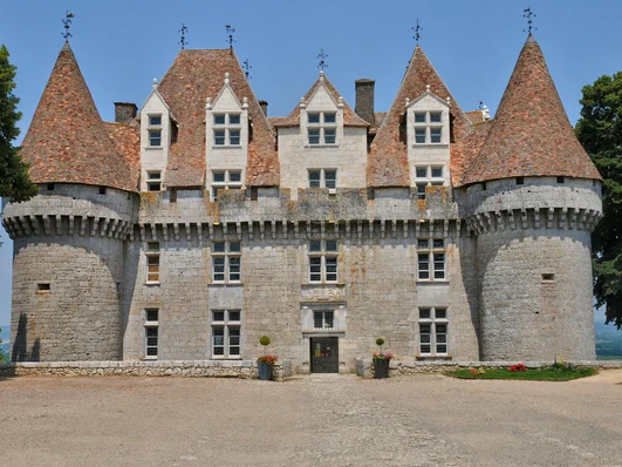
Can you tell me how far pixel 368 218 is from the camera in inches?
1320

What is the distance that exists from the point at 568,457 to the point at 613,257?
26382mm

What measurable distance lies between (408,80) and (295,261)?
10.7 m

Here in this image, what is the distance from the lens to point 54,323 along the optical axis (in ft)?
102

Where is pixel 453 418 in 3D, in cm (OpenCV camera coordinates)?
(309, 398, 1658)

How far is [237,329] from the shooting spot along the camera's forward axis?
1333 inches

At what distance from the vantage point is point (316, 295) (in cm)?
3359

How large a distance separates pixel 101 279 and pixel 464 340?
15662 millimetres

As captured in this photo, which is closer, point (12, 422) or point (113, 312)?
point (12, 422)

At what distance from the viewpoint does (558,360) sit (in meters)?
29.1

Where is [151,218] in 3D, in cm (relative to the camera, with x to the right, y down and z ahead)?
(-706, -65, 3413)

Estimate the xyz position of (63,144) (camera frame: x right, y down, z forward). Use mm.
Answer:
(-10414, -3727, 32511)

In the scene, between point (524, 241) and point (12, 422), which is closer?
point (12, 422)

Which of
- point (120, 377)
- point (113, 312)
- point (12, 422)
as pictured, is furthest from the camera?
point (113, 312)

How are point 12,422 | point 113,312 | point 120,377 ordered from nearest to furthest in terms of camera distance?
1. point 12,422
2. point 120,377
3. point 113,312

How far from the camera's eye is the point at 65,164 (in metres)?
32.0

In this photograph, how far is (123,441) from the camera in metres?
13.5

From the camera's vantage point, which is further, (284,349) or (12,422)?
(284,349)

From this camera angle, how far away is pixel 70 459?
39.1ft

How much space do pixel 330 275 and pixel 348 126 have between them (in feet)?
22.1

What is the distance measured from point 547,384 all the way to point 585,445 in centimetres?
1213

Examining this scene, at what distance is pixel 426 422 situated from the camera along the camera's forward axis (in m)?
15.9

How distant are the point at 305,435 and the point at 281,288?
19410 mm
